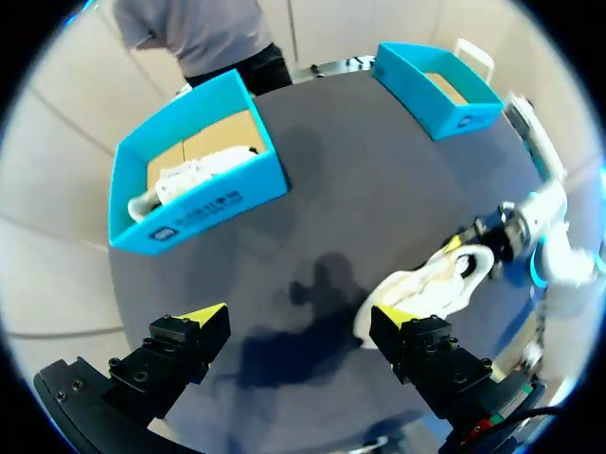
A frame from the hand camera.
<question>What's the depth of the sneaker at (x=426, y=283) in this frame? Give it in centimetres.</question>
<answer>25.8 centimetres</answer>
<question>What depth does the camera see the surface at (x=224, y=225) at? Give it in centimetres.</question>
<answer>39.5 centimetres</answer>
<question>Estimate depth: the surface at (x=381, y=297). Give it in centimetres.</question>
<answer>30.1 centimetres</answer>
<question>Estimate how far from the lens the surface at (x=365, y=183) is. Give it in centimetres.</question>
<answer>39.2 centimetres</answer>
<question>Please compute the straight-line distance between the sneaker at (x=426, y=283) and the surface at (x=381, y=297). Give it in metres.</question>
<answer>0.080 metres</answer>
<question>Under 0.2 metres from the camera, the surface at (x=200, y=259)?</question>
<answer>no</answer>
